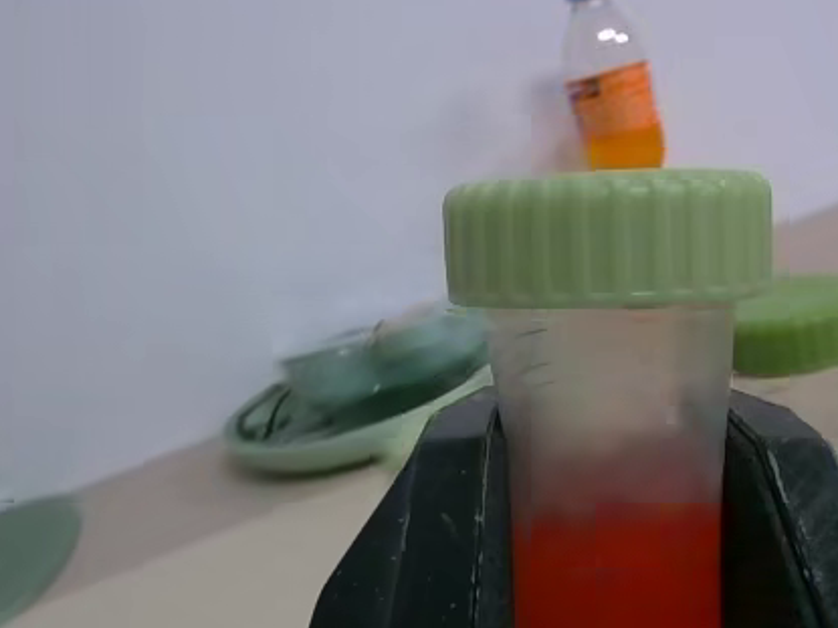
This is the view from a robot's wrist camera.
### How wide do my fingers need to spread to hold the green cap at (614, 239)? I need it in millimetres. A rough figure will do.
12 millimetres.

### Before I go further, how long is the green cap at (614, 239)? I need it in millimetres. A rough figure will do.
31 millimetres.

